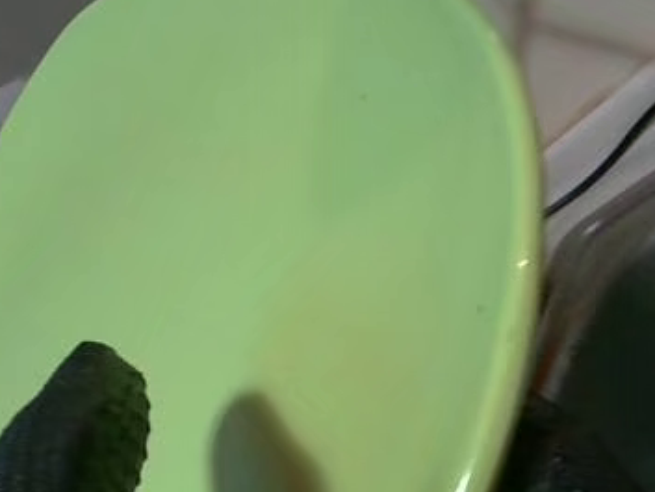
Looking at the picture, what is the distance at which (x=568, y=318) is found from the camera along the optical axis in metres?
0.397

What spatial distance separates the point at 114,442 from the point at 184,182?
0.289 ft

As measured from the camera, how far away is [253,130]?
14.2 centimetres

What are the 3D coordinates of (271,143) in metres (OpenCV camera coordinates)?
(-0.011, -0.019, 0.137)

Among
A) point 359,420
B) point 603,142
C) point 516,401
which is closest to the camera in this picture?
point 516,401

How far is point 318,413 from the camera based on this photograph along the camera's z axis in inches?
4.08

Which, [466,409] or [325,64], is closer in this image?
[466,409]

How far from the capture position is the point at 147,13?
0.571ft

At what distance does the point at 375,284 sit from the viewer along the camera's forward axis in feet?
0.335

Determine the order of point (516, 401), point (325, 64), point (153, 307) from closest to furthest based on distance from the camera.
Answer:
point (516, 401) → point (325, 64) → point (153, 307)

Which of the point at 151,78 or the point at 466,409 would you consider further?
the point at 151,78

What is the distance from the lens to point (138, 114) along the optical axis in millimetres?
175

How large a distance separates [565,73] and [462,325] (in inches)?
18.35

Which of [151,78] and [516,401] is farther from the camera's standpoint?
[151,78]

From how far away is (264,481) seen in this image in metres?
0.110

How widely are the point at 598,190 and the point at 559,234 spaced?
36 mm

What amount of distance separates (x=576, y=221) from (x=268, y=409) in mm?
410

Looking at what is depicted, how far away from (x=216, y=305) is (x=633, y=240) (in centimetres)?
32.0

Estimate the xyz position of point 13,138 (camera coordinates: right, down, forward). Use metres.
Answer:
(-0.095, -0.033, 0.218)

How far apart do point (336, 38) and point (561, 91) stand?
42.4cm

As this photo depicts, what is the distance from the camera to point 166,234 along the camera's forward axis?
16.0 cm

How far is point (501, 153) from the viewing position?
0.257 feet

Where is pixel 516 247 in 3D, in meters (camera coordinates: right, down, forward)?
(0.017, 0.000, 0.072)
